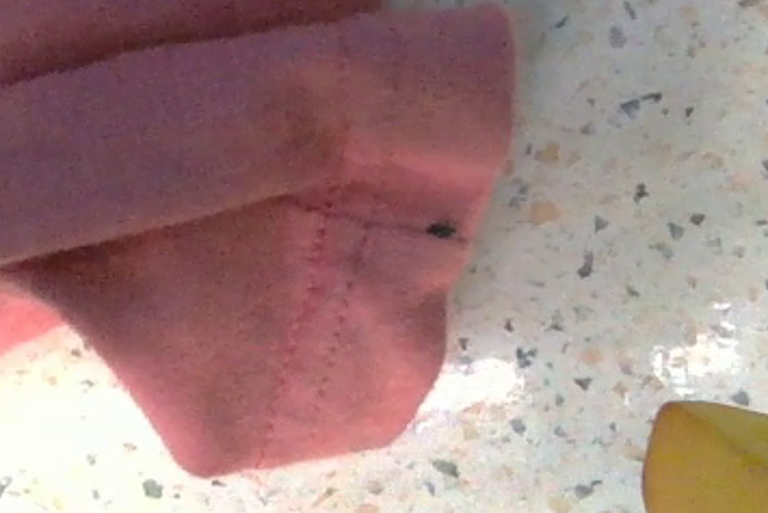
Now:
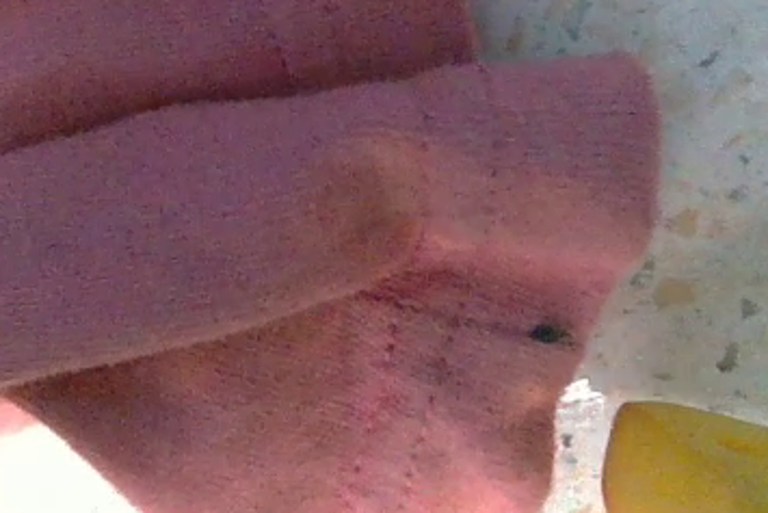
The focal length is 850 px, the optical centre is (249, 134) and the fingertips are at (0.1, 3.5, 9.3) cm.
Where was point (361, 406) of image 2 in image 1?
[295, 296]
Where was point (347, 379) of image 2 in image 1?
[283, 274]
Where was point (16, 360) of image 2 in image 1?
[20, 241]
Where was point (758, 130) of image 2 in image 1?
[600, 78]
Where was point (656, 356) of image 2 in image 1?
[531, 266]
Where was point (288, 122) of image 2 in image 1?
[238, 53]
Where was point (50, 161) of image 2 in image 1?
[46, 91]
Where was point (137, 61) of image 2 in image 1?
[116, 15]
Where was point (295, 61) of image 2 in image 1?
[242, 15]
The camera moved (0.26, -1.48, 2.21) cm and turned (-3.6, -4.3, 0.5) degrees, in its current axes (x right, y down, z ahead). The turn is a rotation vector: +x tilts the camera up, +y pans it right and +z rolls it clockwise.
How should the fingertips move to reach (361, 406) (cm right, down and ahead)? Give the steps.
Match in image 1: (295, 296)
Lens distortion: small
With the camera's turn undone = (295, 296) rotated by (3.6, 4.3, -0.5) degrees = (360, 241)
Disparity in y = 241 - 406 = -165 px
Pixels from centre = 241 - 134 = 107 px
Depth = (focal length * move down - pixels from centre * move ahead) / disparity = (850 * (-1.48) - 107 * 2.21) / (-165) = (-1258 - 236.47) / (-165) = -1494.47 / (-165) = 9.1 cm
Right of the camera = (x - centre x) * depth / focal length = (361 - 249) * 9.1 / 850 = 1.2 cm
Down from the camera = (y - centre y) * depth / focal length = (406 - 134) * 9.1 / 850 = 2.9 cm
Offset = (right, down, depth) - fingertips = (1.2, 2.9, 9.1) - (0.1, 3.5, 9.3) = (1.1, -0.6, -0.2) cm
If I closed now, would that point be between the fingertips? yes
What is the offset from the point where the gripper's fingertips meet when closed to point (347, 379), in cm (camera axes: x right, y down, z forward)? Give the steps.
Match in image 1: (283, 274)
Lens distortion: small
With the camera's turn undone = (283, 274) rotated by (3.6, 4.3, -0.5) degrees = (348, 220)
Disparity in y = 220 - 379 = -159 px
Pixels from centre = 220 - 134 = 86 px
Depth = (focal length * move down - pixels from centre * move ahead) / disparity = (850 * (-1.48) - 86 * 2.21) / (-159) = (-1258 - 190.06) / (-159) = -1448.06 / (-159) = 9.1 cm
Right of the camera = (x - centre x) * depth / focal length = (347 - 249) * 9.1 / 850 = 1.0 cm
Down from the camera = (y - centre y) * depth / focal length = (379 - 134) * 9.1 / 850 = 2.6 cm
Offset = (right, down, depth) - fingertips = (1.0, 2.6, 9.1) - (0.1, 3.5, 9.3) = (0.9, -0.9, -0.2) cm
If I closed now, would that point be between the fingertips? yes
